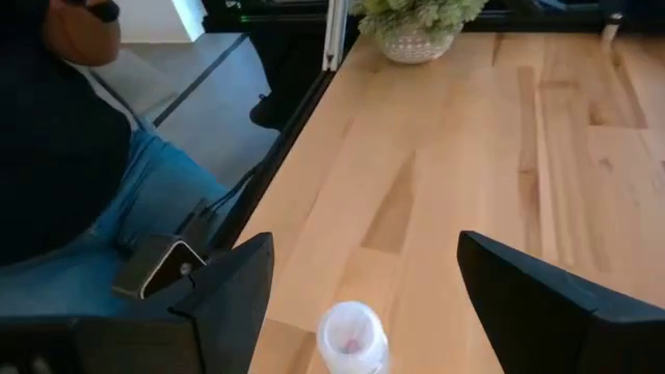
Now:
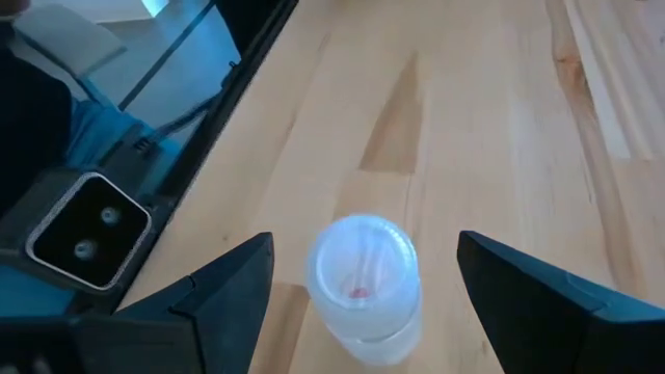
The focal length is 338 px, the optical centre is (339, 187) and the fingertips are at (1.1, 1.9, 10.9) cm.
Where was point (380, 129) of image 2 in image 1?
[380, 214]
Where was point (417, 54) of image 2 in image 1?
[415, 152]
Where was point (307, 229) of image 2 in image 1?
[319, 289]
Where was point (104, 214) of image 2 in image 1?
[182, 268]
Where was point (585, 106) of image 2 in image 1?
[534, 214]
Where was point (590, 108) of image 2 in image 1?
[537, 217]
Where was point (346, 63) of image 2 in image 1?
[361, 152]
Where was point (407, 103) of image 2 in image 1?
[403, 193]
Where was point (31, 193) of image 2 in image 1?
[139, 253]
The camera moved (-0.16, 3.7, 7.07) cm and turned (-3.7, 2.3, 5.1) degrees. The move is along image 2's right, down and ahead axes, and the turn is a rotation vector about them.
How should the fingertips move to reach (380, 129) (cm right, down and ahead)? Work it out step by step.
Match in image 1: (380, 214)
Lens distortion: small
Corrected for the turn = (380, 214) rotated by (3.7, -2.3, -5.1) degrees = (367, 189)
Shift in y = 189 - 129 = 60 px
Pixels from centre = 189 - 187 = 2 px
Depth = (focal length * move down - pixels from centre * move ahead) / shift = (338 * 3.7 - 2 * 7.07) / 60 = (1250.6 - 14.14) / 60 = 1236.46 / 60 = 20.6 cm
Right of the camera = (x - centre x) * depth / focal length = (380 - 339) * 20.6 / 338 = 2.5 cm
Down from the camera = (y - centre y) * depth / focal length = (129 - 187) * 20.6 / 338 = -3.5 cm
Offset = (right, down, depth) - fingertips = (2.5, -3.5, 20.6) - (1.1, 1.9, 10.9) = (1.4, -5.4, 9.7) cm
Would the fingertips close on that exact spot? no
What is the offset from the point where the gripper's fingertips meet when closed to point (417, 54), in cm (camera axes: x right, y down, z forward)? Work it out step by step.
Match in image 1: (415, 152)
Lens distortion: small
Corrected for the turn = (415, 152) rotated by (3.7, -2.3, -5.1) degrees = (397, 124)
Shift in y = 124 - 54 = 70 px
Pixels from centre = 124 - 187 = -63 px
Depth = (focal length * move down - pixels from centre * move ahead) / shift = (338 * 3.7 - (-63) * 7.07) / 70 = (1250.6 - (-445.41)) / 70 = 1696.01 / 70 = 24.2 cm
Right of the camera = (x - centre x) * depth / focal length = (417 - 339) * 24.2 / 338 = 5.6 cm
Down from the camera = (y - centre y) * depth / focal length = (54 - 187) * 24.2 / 338 = -9.5 cm
Offset = (right, down, depth) - fingertips = (5.6, -9.5, 24.2) - (1.1, 1.9, 10.9) = (4.5, -11.4, 13.3) cm
Would the fingertips close on that exact spot? no
